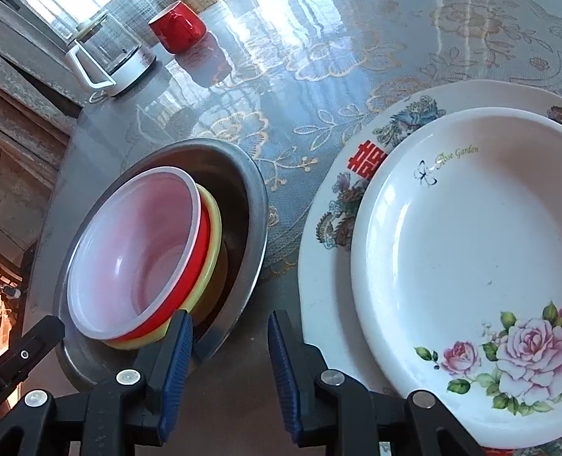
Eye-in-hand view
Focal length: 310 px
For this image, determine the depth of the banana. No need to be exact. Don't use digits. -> banana not visible
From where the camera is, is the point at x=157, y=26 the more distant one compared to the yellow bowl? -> yes
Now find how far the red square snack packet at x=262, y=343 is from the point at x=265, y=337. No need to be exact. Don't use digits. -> not found
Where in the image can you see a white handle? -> x=82, y=70
